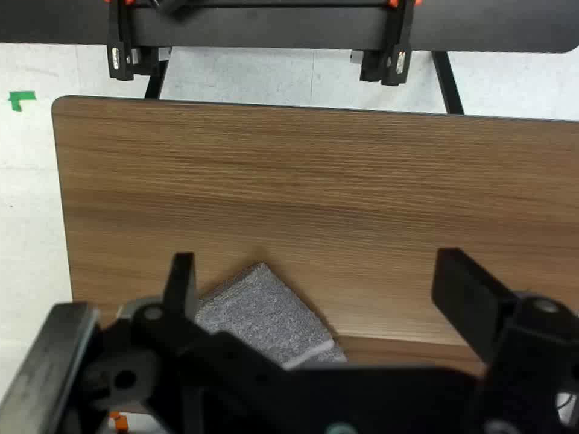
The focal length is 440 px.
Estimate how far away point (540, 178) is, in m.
0.470
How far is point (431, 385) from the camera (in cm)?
9.4
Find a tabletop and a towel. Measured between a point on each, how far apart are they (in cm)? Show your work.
Tabletop: at (339, 181), depth: about 49.0 cm
Towel: at (266, 314), depth: about 55.4 cm
Gap across the image: about 17.8 cm
Depth gap = 55.4 - 49.0 = 6.4 cm
Total distance = sqrt(gap across the image^2 + depth gap^2) = sqrt(17.8^2 + 6.4^2) = 18.9 cm
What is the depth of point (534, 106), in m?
1.051
